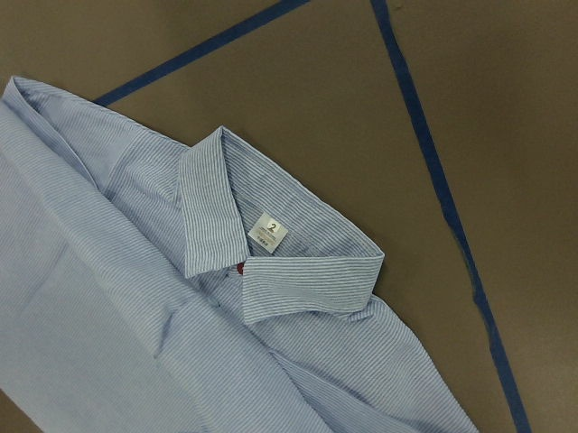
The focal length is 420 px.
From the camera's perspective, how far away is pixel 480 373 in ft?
1.04

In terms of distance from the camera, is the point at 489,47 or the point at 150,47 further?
the point at 150,47

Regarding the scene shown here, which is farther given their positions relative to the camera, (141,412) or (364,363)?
(141,412)

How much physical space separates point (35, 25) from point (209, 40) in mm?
167

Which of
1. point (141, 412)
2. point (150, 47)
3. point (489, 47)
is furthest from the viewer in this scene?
point (141, 412)

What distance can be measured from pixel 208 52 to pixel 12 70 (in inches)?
7.65

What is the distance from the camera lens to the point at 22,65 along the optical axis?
1.236 ft

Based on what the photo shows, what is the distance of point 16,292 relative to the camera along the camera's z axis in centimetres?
41.1

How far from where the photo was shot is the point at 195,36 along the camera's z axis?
0.34m

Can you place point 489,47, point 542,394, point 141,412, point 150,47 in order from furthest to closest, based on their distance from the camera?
point 141,412, point 150,47, point 542,394, point 489,47

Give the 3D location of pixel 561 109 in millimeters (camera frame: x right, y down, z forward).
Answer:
(181, -71, 279)

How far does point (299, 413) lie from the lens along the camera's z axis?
0.30 m

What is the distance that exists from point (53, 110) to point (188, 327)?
22.5cm

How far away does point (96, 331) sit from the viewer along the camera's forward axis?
1.253 feet

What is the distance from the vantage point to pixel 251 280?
0.30m

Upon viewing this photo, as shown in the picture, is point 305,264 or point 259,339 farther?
point 259,339

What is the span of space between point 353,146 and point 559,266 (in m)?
0.17

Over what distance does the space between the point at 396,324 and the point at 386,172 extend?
114mm

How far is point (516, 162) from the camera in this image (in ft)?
0.95

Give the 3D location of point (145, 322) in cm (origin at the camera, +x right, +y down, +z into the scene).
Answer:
(-11.2, 8.3, 32.4)

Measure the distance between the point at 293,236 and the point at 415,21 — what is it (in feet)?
0.58

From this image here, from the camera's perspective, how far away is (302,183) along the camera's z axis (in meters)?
0.33

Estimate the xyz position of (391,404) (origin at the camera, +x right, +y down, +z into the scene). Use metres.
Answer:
(0.073, 0.137, 0.302)
